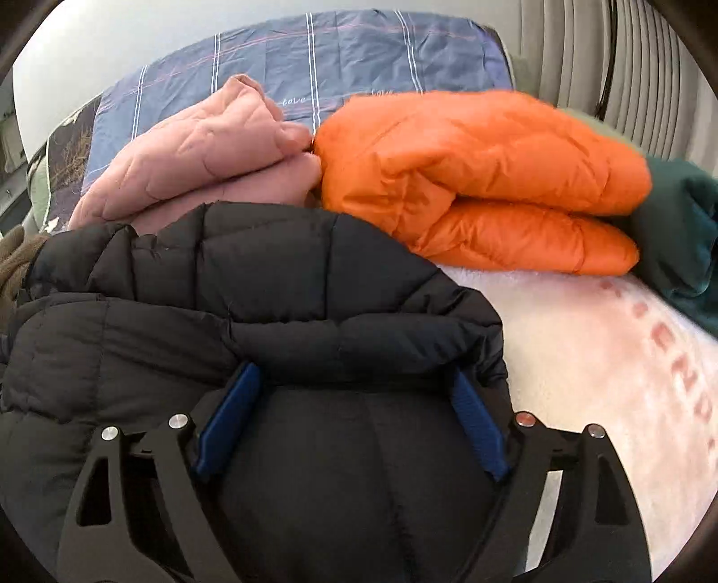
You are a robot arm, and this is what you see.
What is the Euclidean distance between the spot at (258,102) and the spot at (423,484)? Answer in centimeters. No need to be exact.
23 centimeters.
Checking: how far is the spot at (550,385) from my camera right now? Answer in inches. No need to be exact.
4 inches.
